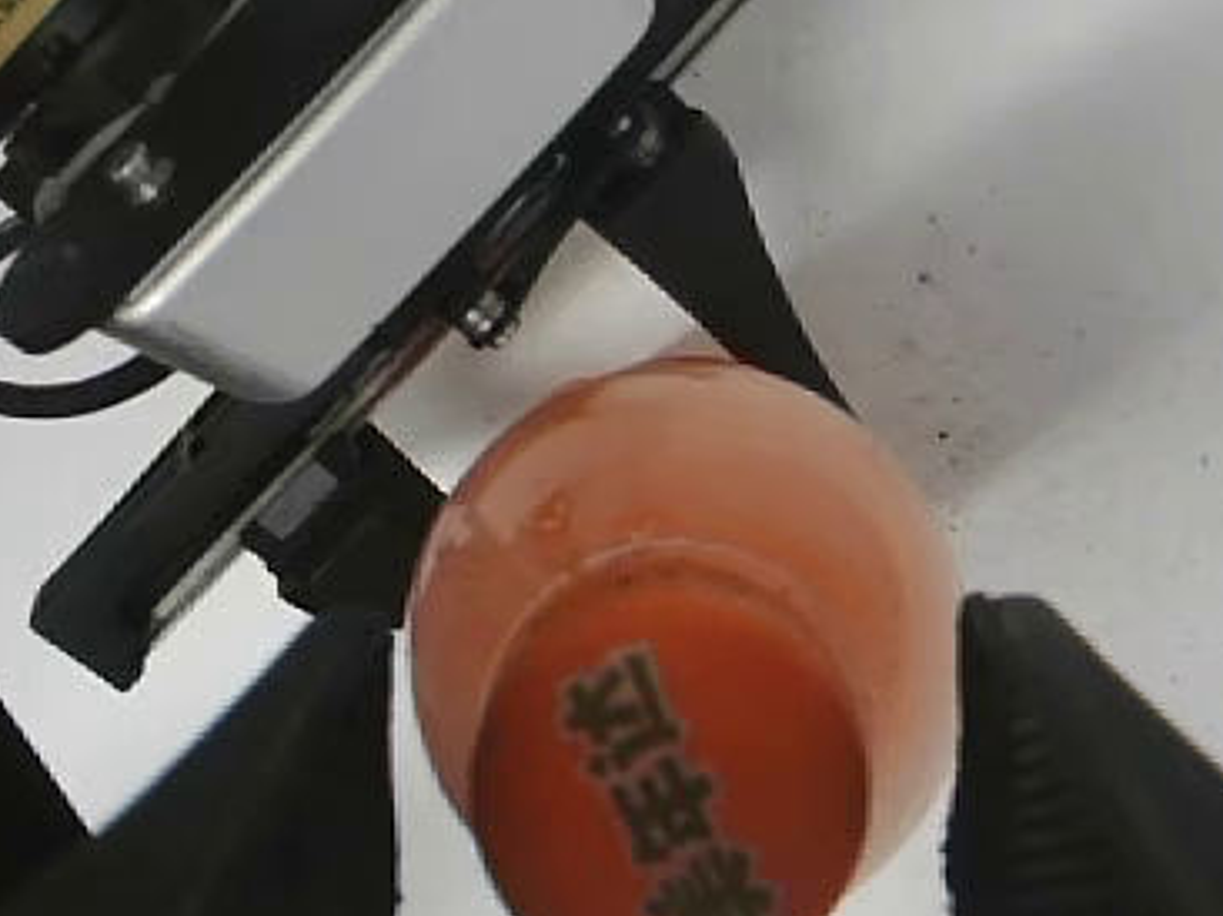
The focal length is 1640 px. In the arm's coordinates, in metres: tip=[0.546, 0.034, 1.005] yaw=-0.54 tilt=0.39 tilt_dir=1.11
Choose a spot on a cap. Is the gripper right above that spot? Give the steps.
Cap: at (669, 783)
Where the gripper would land: (676, 735)
Gap right in the image ~ -0.001 m
Gap up in the image ~ -0.003 m
Image right, in the arm's axes = (cos(yaw), sin(yaw)) = (cos(-0.54), sin(-0.54)) = (0.858, -0.514)
Image up, in the arm's axes = (-sin(yaw), cos(yaw)) = (0.514, 0.858)
Move = gap right * image right + gap up * image up = -0.001 * (0.858, -0.514) + (-0.003) * (0.514, 0.858) = (-0.002, -0.002) m
Target = tip + move = (0.546, 0.034) + (-0.002, -0.002) = (0.544, 0.032) m
Length of the move = sqrt((-0.002)**2 + (-0.002)**2) = 0.003 m
Lined up (within 0.02 m)? 0.003 < 0.02, so yes
